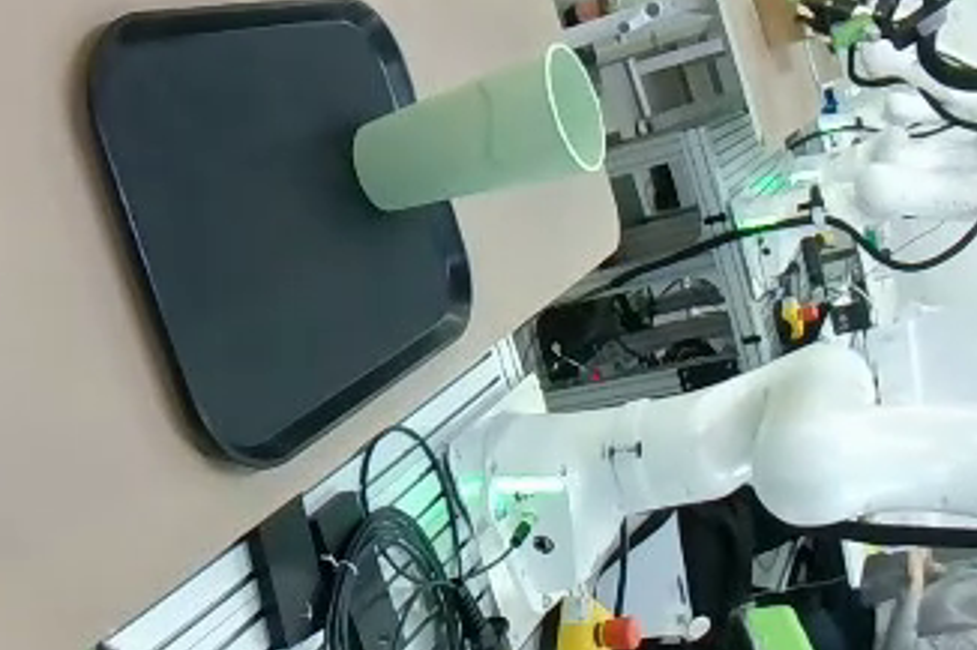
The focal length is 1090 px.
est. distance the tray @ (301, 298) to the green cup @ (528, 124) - 0.181 metres.
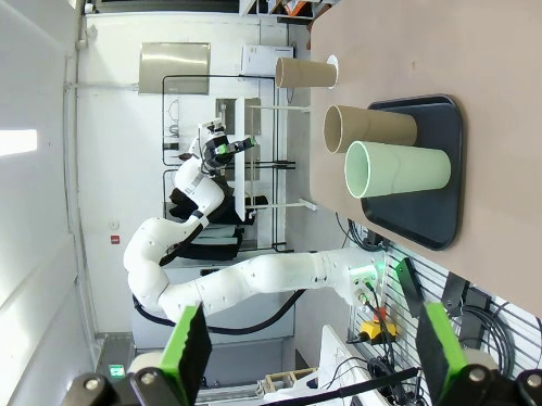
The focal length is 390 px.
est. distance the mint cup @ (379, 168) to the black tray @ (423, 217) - 0.193 metres.
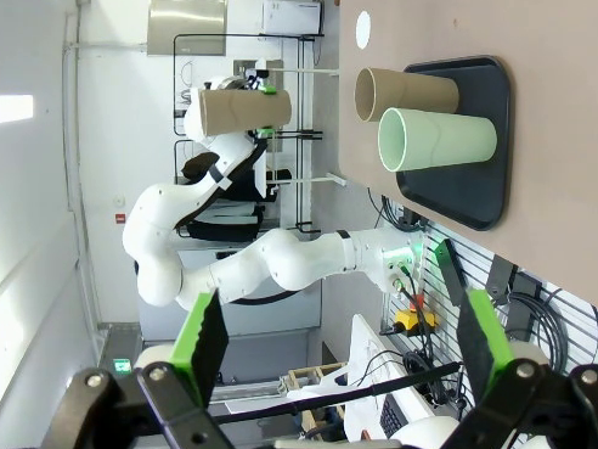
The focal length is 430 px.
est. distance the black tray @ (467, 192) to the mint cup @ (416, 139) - 0.192 metres.
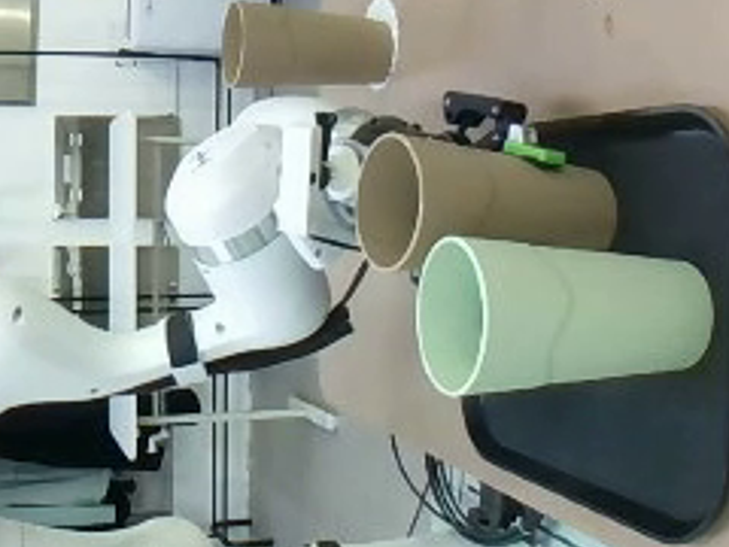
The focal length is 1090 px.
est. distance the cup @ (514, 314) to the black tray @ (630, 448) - 0.197 metres.
